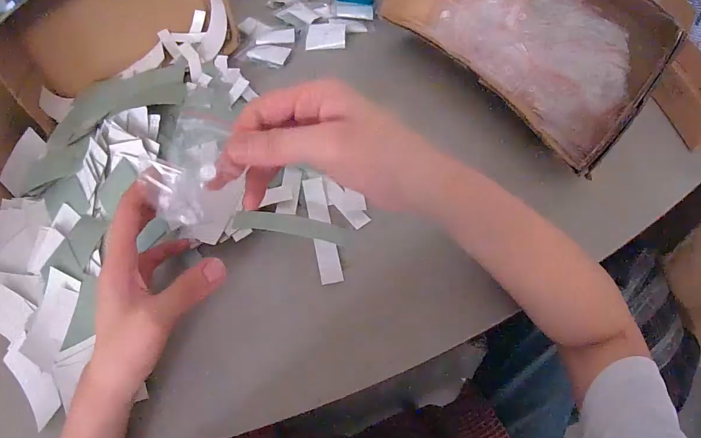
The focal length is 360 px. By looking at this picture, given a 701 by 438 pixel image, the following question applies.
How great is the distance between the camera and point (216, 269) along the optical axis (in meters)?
0.238

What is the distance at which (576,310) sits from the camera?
234mm

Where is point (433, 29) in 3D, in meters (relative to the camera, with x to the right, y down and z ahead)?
(0.115, -0.256, 0.430)

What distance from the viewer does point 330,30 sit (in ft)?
1.451

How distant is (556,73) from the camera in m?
0.346

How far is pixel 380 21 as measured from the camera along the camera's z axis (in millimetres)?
463

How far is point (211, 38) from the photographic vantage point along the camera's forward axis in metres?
0.440

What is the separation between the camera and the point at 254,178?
0.240 m

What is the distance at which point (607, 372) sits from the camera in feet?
0.677

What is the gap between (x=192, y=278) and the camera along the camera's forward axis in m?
0.231

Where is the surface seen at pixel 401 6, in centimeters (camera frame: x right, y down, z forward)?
(7.1, -27.3, 40.2)

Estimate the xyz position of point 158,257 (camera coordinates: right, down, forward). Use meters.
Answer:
(-0.167, 0.031, 0.282)

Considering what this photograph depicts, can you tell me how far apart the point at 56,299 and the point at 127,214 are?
0.173 metres
